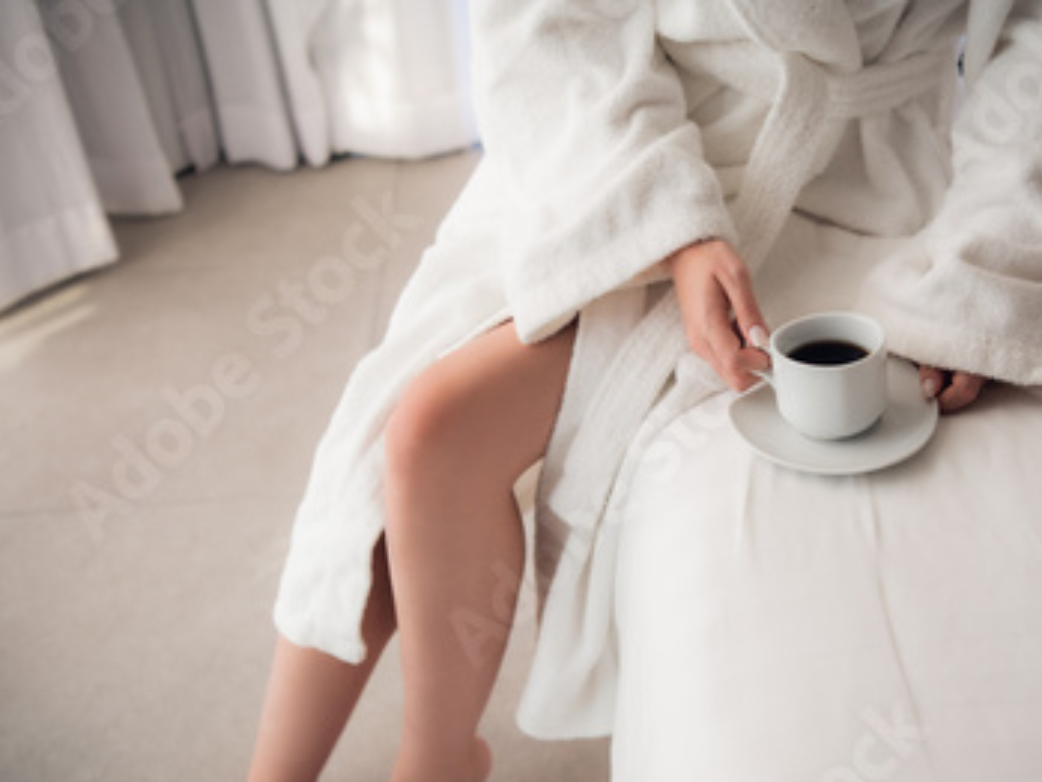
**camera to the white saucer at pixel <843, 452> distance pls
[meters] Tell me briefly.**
Somewhere near 1.26 m.

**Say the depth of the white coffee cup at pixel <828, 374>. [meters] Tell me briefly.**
Looks like 1.22 m.

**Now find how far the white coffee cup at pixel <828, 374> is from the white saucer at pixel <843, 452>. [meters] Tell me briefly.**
I get 0.07 m.

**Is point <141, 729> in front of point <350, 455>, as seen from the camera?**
no

